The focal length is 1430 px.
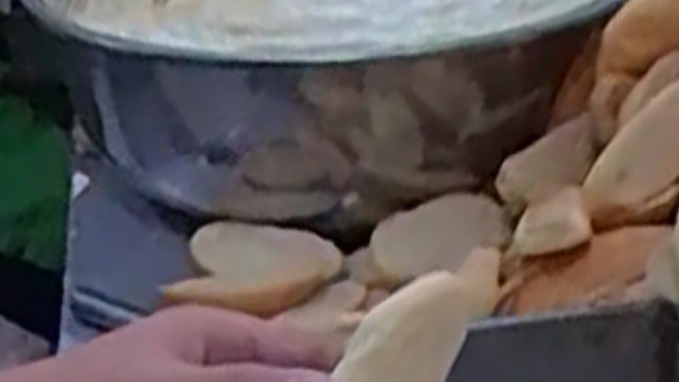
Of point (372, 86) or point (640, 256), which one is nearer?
point (640, 256)

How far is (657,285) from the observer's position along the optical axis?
0.634 metres

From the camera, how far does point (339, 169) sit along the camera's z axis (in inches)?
30.77

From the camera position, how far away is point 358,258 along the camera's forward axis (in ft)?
2.473

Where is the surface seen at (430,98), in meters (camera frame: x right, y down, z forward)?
(0.048, -0.049, 0.763)

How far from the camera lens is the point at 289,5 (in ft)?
2.517

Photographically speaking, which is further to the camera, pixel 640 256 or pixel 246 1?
pixel 246 1

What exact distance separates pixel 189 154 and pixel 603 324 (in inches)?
10.54

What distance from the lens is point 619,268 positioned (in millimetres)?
657

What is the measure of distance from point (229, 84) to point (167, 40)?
1.68 inches

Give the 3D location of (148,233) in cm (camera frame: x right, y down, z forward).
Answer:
(-11.1, 2.5, 82.9)

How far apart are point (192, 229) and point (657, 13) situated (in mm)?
282

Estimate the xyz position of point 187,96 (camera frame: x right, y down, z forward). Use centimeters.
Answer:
(-8.6, -5.4, 81.7)

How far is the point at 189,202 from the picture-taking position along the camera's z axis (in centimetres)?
80.6

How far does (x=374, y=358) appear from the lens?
1.298 feet

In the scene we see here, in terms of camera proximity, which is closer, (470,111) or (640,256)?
(640,256)

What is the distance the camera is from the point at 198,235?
0.798 meters

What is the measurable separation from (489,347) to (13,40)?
0.582 m

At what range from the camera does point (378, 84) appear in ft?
2.521

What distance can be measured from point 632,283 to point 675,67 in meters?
0.147

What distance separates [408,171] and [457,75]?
0.057 metres
